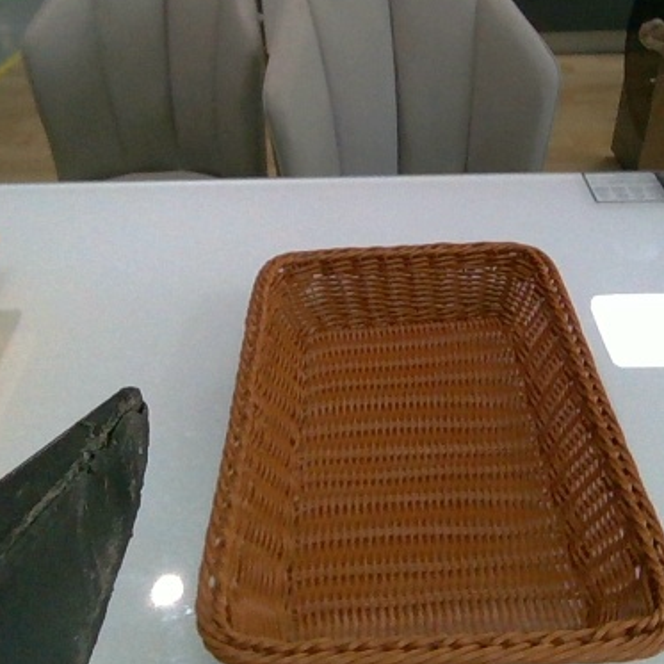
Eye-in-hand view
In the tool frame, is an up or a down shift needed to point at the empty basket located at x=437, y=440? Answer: down
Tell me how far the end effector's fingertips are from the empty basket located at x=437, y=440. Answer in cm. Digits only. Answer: 42.7
